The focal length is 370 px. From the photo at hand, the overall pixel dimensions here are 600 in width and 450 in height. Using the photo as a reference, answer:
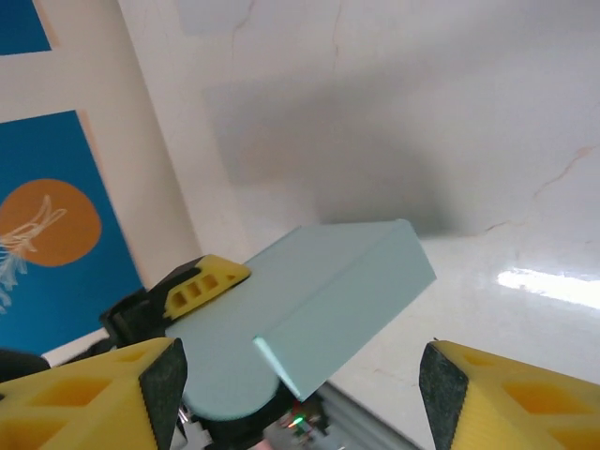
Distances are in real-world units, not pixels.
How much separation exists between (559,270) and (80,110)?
30.86 inches

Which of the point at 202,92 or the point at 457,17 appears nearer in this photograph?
the point at 457,17

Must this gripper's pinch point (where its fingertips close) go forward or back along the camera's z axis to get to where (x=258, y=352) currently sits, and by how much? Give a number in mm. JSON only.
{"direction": "forward", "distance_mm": 76}

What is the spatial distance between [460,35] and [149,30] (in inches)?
21.43

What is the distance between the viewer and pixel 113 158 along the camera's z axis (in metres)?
0.725

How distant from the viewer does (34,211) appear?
0.665m

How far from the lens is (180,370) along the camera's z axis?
92 mm

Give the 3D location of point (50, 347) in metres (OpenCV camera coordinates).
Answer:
(-0.468, 0.231, 0.688)

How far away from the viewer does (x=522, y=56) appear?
16.2cm

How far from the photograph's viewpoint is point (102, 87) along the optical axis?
2.325 feet

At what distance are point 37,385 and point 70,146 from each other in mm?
750

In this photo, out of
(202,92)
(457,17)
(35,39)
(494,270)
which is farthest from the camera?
(35,39)

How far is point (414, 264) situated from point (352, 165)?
10.6 cm

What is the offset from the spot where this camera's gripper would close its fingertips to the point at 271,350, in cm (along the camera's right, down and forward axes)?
(-1.4, 2.3, 7.4)

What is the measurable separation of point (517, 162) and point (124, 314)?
0.829 ft

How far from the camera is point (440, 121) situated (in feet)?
0.679

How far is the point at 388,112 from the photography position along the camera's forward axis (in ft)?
0.773

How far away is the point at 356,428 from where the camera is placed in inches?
16.95

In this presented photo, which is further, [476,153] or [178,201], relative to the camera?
[178,201]

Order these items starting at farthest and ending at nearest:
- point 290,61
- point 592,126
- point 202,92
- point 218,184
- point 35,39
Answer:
1. point 35,39
2. point 218,184
3. point 202,92
4. point 290,61
5. point 592,126

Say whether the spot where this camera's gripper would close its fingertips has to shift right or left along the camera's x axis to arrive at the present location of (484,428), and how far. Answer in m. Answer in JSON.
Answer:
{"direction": "right", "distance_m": 0.031}

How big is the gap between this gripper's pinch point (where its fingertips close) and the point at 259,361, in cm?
8.3

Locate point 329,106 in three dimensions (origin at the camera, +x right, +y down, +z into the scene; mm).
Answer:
(24, -91, 282)

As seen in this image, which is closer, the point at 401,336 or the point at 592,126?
the point at 592,126

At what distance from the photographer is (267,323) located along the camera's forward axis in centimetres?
17.7

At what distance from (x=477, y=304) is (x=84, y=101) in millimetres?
753

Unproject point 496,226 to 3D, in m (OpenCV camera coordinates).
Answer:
(0.109, 0.001, 0.201)
